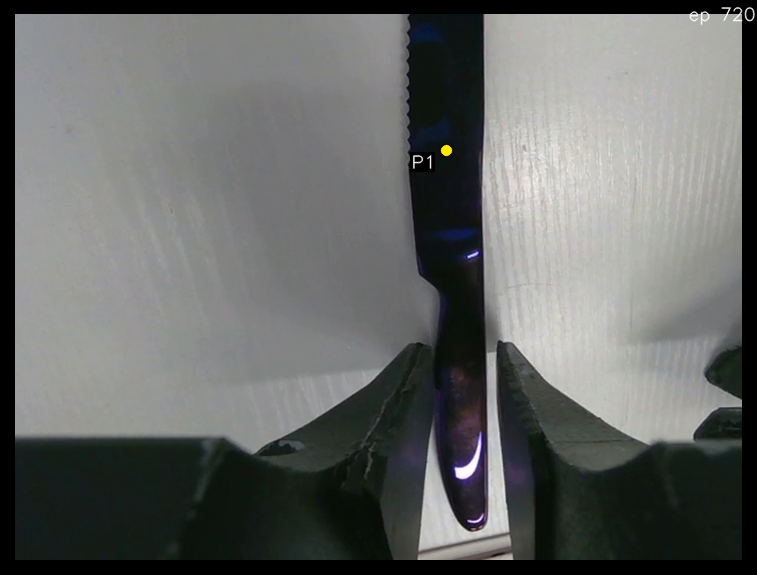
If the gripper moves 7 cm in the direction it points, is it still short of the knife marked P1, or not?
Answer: nope
